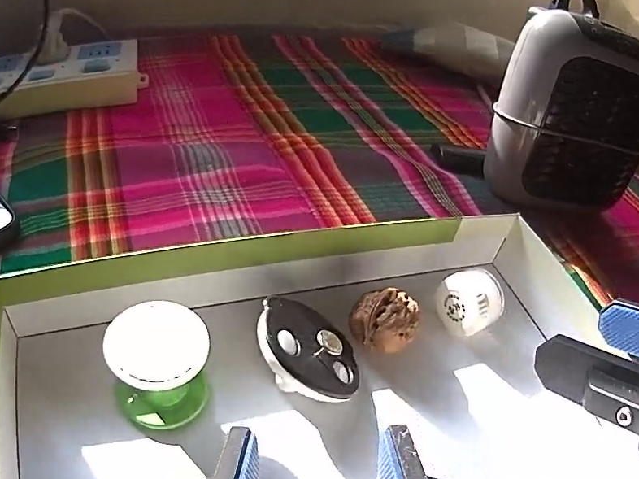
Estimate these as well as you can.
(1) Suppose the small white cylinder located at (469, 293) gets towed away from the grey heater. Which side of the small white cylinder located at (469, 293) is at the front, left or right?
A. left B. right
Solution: A
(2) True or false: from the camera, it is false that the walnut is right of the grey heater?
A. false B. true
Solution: B
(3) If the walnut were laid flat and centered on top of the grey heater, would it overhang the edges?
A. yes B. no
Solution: B
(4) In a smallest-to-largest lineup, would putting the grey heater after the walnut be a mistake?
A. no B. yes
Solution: A
